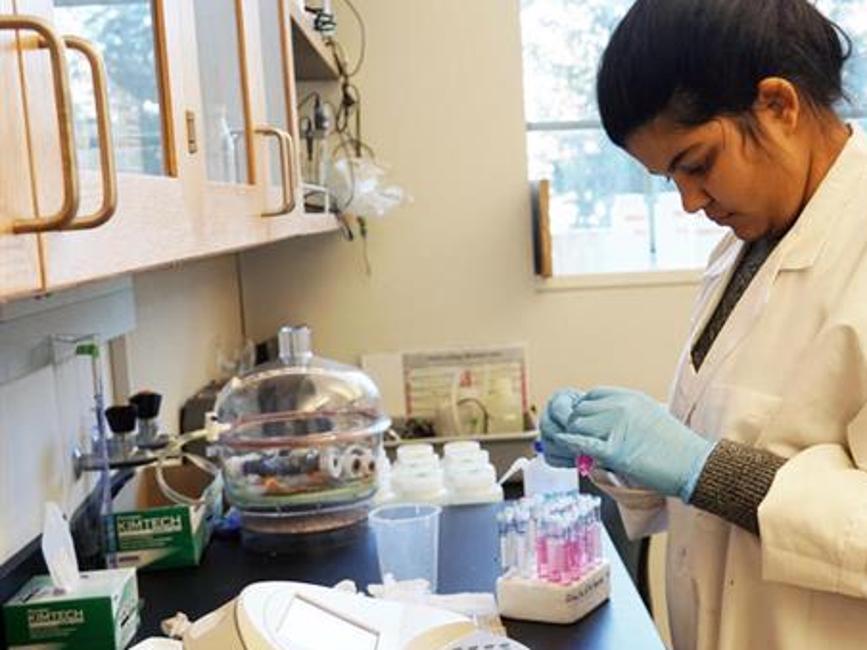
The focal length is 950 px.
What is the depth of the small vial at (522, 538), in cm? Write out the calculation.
Edge pixels: (520, 501), (520, 574)
Real span ≈ 9.1 cm
Span in the image = 574 - 501 = 73 px
Depth = focal length × real span / span in the image = 950 × 9.1 / 73 = 118.4 cm
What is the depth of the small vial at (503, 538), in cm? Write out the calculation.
Edge pixels: (502, 506), (505, 572)
Real span ≈ 8.5 cm
Span in the image = √((505 - 502)² + (572 - 506)²) = 66 px
Depth = focal length × real span / span in the image = 950 × 8.5 / 66 = 122.3 cm
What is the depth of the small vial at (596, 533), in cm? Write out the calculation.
Edge pixels: (595, 496), (597, 561)
Real span ≈ 8.3 cm
Span in the image = √((597 - 595)² + (561 - 496)²) = 65 px
Depth = focal length × real span / span in the image = 950 × 8.3 / 65 = 121.3 cm
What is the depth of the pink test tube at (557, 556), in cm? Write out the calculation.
Edge pixels: (556, 523), (555, 582)
Real span ≈ 7.3 cm
Span in the image = √((556 - 555)² + (582 - 523)²) = 59 px
Depth = focal length × real span / span in the image = 950 × 7.3 / 59 = 117.5 cm
